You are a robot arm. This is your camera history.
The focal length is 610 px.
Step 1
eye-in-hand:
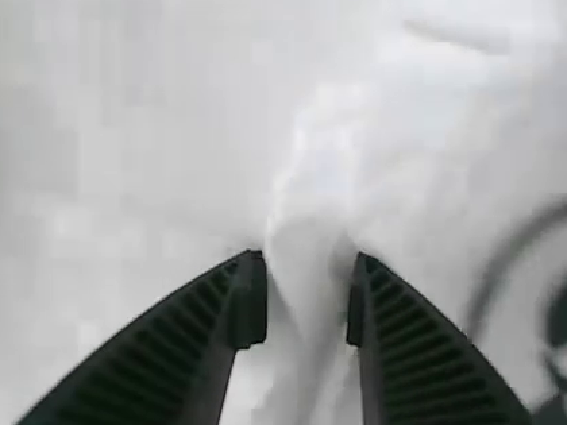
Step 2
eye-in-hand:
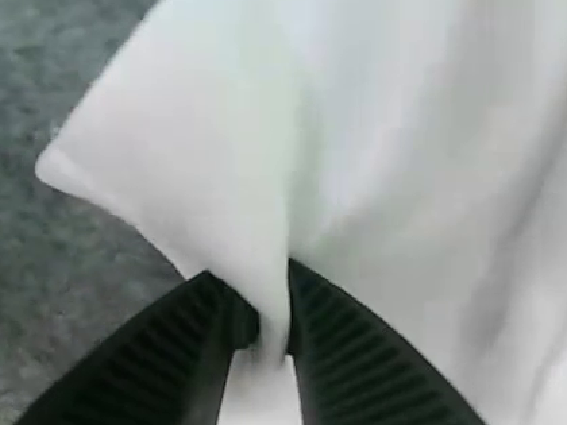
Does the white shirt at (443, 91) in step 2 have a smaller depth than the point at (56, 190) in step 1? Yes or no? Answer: Yes.
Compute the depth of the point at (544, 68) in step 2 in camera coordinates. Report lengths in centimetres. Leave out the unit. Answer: 9.1
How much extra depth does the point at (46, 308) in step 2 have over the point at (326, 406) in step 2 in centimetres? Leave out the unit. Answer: 4.3
